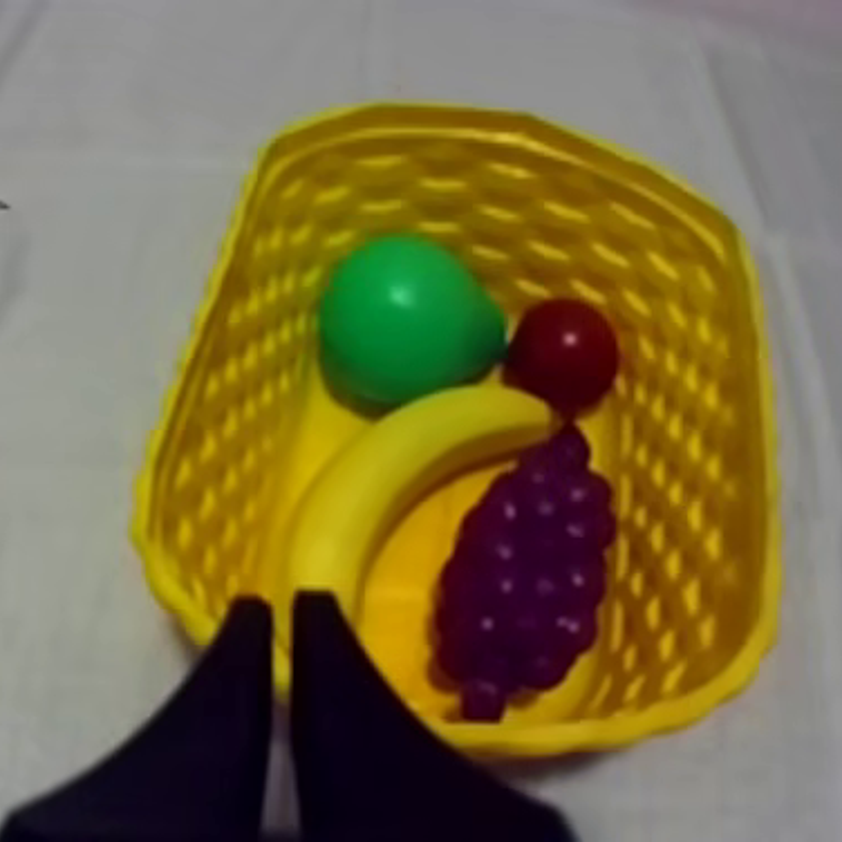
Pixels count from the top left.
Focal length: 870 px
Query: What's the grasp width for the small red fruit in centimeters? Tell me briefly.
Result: Approximately 4.4 centimeters.
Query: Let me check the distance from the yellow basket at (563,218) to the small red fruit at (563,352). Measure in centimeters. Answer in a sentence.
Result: I'd say 5.4 centimeters.
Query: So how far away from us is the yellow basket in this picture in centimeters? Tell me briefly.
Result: About 32.9 centimeters.
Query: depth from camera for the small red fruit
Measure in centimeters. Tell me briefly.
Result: Roughly 33.1 centimeters from the viewpoint.
